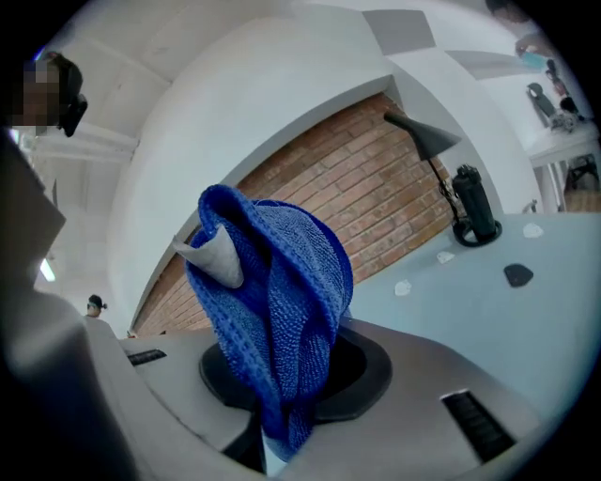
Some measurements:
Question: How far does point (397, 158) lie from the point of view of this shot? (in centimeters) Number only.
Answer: 46.8

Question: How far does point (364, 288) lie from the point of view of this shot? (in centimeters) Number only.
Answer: 48.5

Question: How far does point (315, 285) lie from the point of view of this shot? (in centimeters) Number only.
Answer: 6.3

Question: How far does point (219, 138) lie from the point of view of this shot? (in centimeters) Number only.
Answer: 50.8

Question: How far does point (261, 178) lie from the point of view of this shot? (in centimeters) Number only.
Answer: 61.8

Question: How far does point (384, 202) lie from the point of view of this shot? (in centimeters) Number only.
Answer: 50.3

